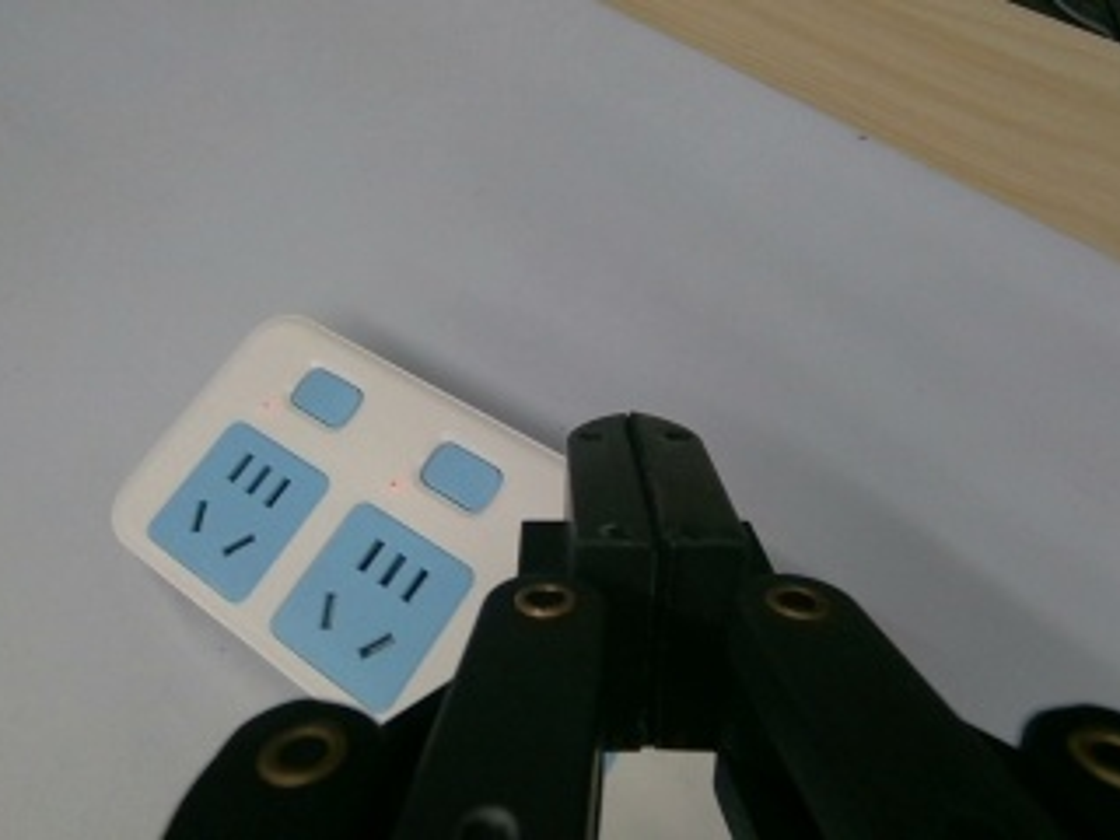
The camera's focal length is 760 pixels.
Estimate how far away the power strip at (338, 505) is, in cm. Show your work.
True size ≈ 6.9 cm
Endpoints: (245, 640), (425, 382)
Apparent size = sqrt((425 - 245)^2 + (640 - 382)^2) = 315 px
Depth = focal length * true size / apparent size = 760 * 6.9 / 315 = 16.6 cm
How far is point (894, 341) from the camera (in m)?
0.193
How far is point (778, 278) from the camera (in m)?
0.207
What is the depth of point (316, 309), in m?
0.233
